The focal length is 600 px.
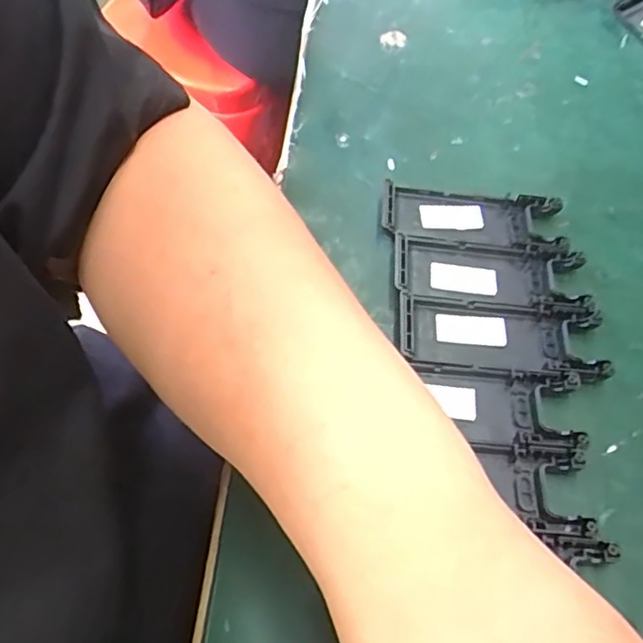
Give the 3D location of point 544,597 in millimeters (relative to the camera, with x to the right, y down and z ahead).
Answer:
(60, 75, 163)

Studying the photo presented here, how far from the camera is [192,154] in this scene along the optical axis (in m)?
0.29

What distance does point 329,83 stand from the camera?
0.41 metres

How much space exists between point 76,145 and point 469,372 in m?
0.20

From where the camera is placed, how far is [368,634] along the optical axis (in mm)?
160

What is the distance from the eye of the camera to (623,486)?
27.2 cm

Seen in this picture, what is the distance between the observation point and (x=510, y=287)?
0.33 metres

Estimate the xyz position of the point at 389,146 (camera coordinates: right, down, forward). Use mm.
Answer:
(42, -108, 371)

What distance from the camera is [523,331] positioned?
0.31 metres

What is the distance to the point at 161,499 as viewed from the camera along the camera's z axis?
387 mm

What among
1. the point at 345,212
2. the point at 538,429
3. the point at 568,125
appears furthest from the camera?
the point at 568,125

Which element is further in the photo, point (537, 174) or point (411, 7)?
point (411, 7)

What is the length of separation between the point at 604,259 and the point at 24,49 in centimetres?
29.7

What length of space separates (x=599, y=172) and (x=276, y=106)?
0.51m

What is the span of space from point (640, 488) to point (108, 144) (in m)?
0.28

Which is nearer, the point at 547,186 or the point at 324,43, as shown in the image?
the point at 547,186

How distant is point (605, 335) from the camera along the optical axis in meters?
0.31

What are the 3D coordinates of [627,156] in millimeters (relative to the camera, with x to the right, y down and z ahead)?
(191, -103, 377)

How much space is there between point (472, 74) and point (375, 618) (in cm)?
36.7

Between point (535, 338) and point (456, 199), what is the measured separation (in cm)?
9.7

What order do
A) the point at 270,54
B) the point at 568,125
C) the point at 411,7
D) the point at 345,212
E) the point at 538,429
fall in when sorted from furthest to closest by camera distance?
the point at 270,54
the point at 411,7
the point at 568,125
the point at 345,212
the point at 538,429

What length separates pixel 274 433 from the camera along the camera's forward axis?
192mm

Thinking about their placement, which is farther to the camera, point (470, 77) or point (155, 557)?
point (470, 77)
